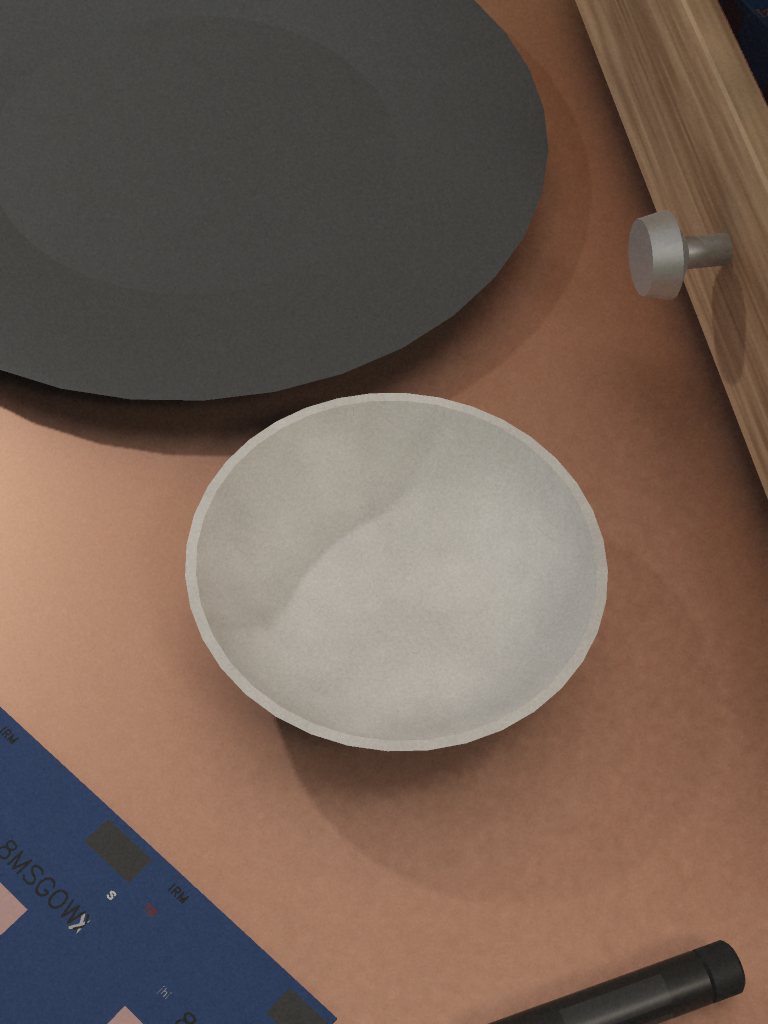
Which has more distance from the camera: the bowl @ <396, 572> or point <28, 154>?
point <28, 154>
What's the camera depth reading for point <383, 686>? Roughly is fine. Spell it out.
sixteen inches
Estimate depth: point <252, 671>. Roughly is fine. Spell it out.
sixteen inches
From the camera, how far is point <653, 80>? Roughly is fine. Spell it out.
twenty inches
Which one's nearer, point <462, 183> or point <578, 552>?
point <578, 552>
